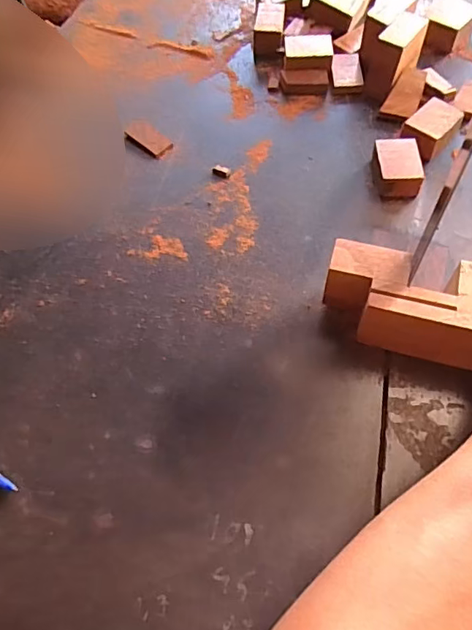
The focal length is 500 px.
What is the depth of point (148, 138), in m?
0.492
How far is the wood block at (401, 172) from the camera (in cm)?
44.2
